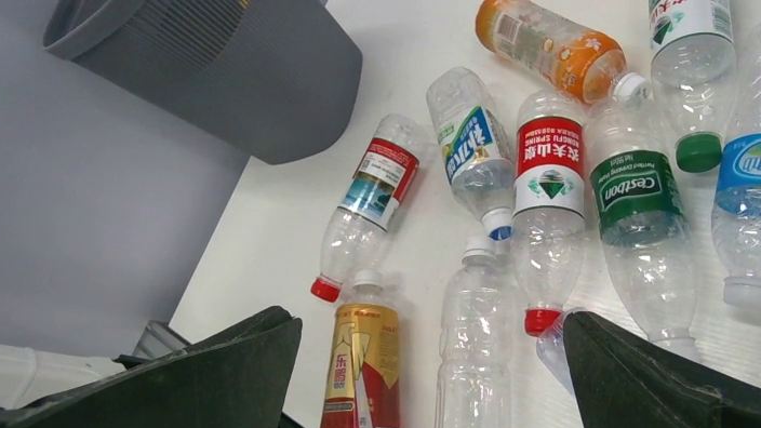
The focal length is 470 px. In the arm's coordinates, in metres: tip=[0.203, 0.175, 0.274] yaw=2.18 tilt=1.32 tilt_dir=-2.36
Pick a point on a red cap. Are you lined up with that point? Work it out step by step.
Red cap: at (541, 318)
Spot straight below the gripper: (618, 396)
Gap right in the image ≈ -0.044 m
Gap up in the image ≈ 0.060 m
Image right, in the arm's axes = (cos(yaw), sin(yaw)) = (cos(2.18), sin(2.18)) = (-0.572, 0.820)
Image up, in the arm's axes = (-sin(yaw), cos(yaw)) = (-0.820, -0.572)
Move = gap right × image right + gap up × image up = -0.044 × (-0.572, 0.820) + 0.060 × (-0.820, -0.572) = (-0.024, -0.070) m
Target = tip + move = (0.203, 0.175) + (-0.024, -0.070) = (0.179, 0.105) m
Length of the move = √((-0.024)² + (-0.070)²) = 0.074 m
Lined up (within 0.02 m)? 0.074 ≥ 0.02, so no
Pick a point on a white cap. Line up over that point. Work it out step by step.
White cap: at (751, 292)
Spot straight below the gripper: (618, 396)
Gap right in the image ≈ 0.102 m
Gap up in the image ≈ 0.059 m
Image right, in the arm's axes = (cos(yaw), sin(yaw)) = (cos(2.18), sin(2.18)) = (-0.572, 0.820)
Image up, in the arm's axes = (-sin(yaw), cos(yaw)) = (-0.820, -0.572)
Move = gap right × image right + gap up × image up = 0.102 × (-0.572, 0.820) + 0.059 × (-0.820, -0.572) = (-0.107, 0.050) m
Target = tip + move = (0.203, 0.175) + (-0.107, 0.050) = (0.096, 0.225) m
Length of the move = √((-0.107)² + 0.050²) = 0.118 m
Already lined up (within 0.02 m)? 0.118 ≥ 0.02, so no
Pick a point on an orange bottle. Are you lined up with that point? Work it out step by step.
Orange bottle: at (560, 49)
Spot straight below the gripper: (618, 396)
Gap right in the image ≈ 0.002 m
Gap up in the image ≈ 0.309 m
Image right, in the arm's axes = (cos(yaw), sin(yaw)) = (cos(2.18), sin(2.18)) = (-0.572, 0.820)
Image up, in the arm's axes = (-sin(yaw), cos(yaw)) = (-0.820, -0.572)
Move = gap right × image right + gap up × image up = 0.002 × (-0.572, 0.820) + 0.309 × (-0.820, -0.572) = (-0.255, -0.175) m
Target = tip + move = (0.203, 0.175) + (-0.255, -0.175) = (-0.052, 0.000) m
Length of the move = √((-0.255)² + (-0.175)²) = 0.309 m
Lined up (within 0.02 m)? 0.309 ≥ 0.02, so no
